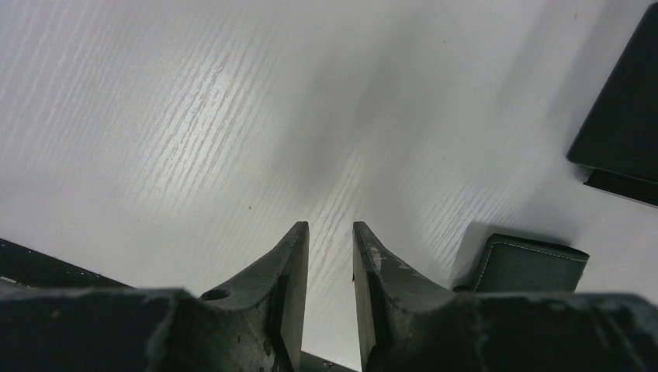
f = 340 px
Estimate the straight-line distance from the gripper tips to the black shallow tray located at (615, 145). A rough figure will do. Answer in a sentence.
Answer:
The gap from the gripper tips to the black shallow tray located at (615, 145) is around 7 inches.
